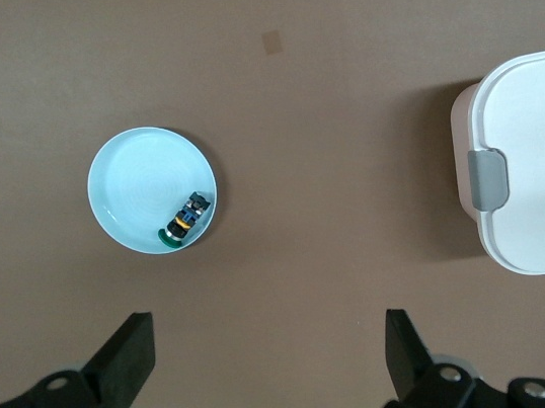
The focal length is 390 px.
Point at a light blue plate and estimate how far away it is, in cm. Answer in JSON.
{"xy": [146, 170], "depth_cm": 56.5}
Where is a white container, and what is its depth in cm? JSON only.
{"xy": [535, 129], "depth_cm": 39.3}
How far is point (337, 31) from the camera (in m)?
0.531
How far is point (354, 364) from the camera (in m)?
0.611
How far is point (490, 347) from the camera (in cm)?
60.0
